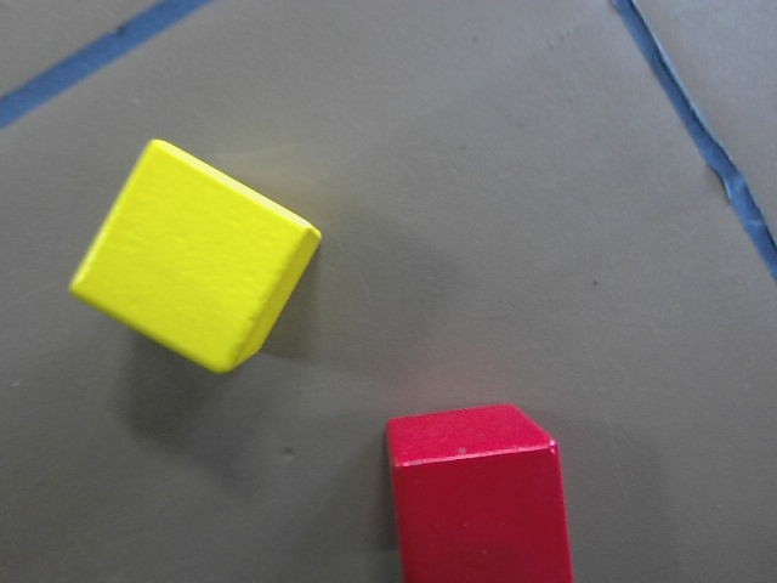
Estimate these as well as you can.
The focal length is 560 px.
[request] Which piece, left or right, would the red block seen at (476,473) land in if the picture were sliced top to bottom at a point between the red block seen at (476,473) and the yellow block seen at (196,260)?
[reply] Right.
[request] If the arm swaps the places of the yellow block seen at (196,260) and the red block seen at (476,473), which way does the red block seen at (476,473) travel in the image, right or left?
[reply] Left.
